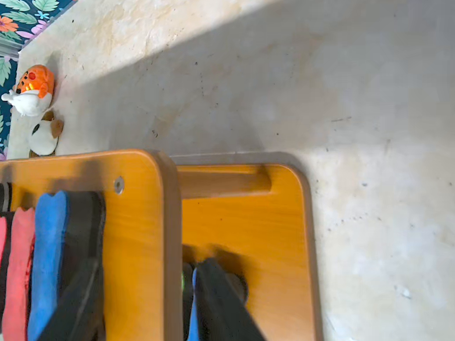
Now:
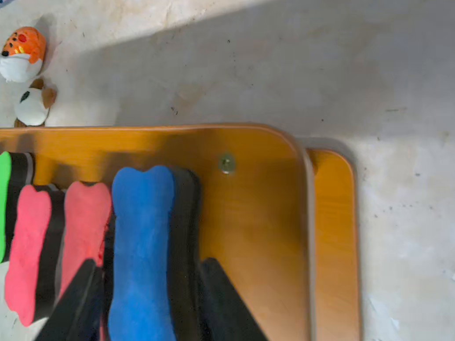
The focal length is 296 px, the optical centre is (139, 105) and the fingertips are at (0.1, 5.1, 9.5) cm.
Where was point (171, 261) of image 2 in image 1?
[65, 275]
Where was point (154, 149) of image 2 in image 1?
[78, 175]
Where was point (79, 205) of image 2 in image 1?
[19, 228]
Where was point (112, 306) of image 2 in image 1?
[30, 318]
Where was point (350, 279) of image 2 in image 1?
[305, 297]
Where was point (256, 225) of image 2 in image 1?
[137, 240]
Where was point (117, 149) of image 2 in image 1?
[58, 176]
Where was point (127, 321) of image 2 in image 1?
[37, 330]
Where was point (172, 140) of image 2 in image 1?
[88, 166]
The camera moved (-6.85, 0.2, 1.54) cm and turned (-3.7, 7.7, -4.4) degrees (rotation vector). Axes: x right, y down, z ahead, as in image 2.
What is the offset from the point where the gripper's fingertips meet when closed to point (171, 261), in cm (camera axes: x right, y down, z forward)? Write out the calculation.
Same point in image 1: (65, 275)
Lens distortion: small
With the camera's turn undone = (65, 275) rotated by (3.7, -7.7, 4.4) degrees = (12, 250)
Disparity in x = 12 - 171 = -159 px
Pixels from centre = 12 - 139 = -127 px
Depth = (focal length * move right - pixels from centre * move ahead) / disparity = (296 * (-6.85) - (-127) * 1.54) / (-159) = (-2027.6 - (-195.58)) / (-159) = -1832.02 / (-159) = 11.5 cm
Right of the camera: about 1.2 cm
Down from the camera: about 5.7 cm
From the fingertips = (right, down, depth) - fingertips = (1.2, 5.7, 11.5) - (0.1, 5.1, 9.5) = (1.1, 0.6, 2.0) cm
Is that point where the fingertips would close? no
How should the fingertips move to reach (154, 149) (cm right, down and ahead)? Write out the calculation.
Same point in image 1: (78, 175)
Lens distortion: small
With the camera's turn undone = (78, 175) rotated by (3.7, -7.7, 4.4) degrees = (32, 151)
Disparity in x = 32 - 154 = -122 px
Pixels from centre = 32 - 139 = -107 px
Depth = (focal length * move right - pixels from centre * move ahead) / disparity = (296 * (-6.85) - (-107) * 1.54) / (-122) = (-2027.6 - (-164.78)) / (-122) = -1862.82 / (-122) = 15.3 cm
Right of the camera: about 0.8 cm
Down from the camera: about 2.1 cm
From the fingertips = (right, down, depth) - fingertips = (0.8, 2.1, 15.3) - (0.1, 5.1, 9.5) = (0.7, -3.0, 5.8) cm
Is that point where the fingertips would close? no
